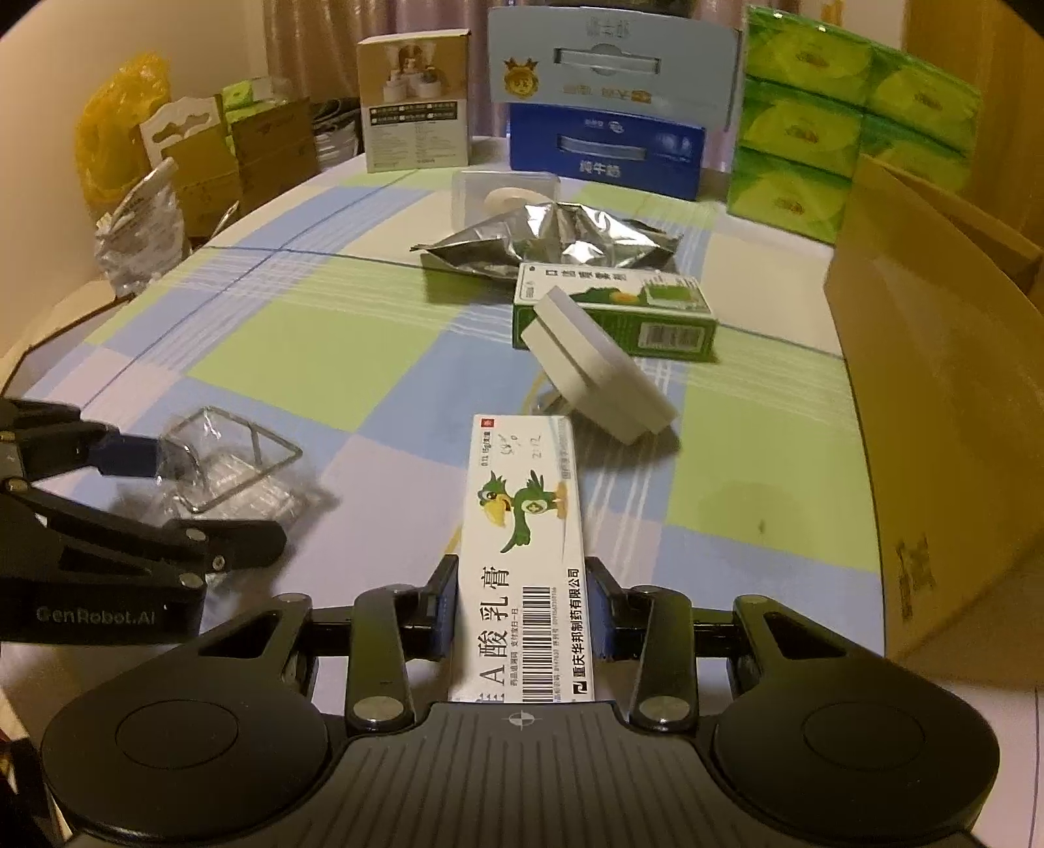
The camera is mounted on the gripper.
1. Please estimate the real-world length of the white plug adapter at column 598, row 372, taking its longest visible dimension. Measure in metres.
0.071
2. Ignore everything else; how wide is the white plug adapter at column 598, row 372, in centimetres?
2.9
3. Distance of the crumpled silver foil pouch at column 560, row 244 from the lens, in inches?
12.5
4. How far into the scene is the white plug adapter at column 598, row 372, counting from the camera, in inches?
7.1
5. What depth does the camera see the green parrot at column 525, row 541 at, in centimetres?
13.9
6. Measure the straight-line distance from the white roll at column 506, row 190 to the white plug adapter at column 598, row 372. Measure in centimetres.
24.1
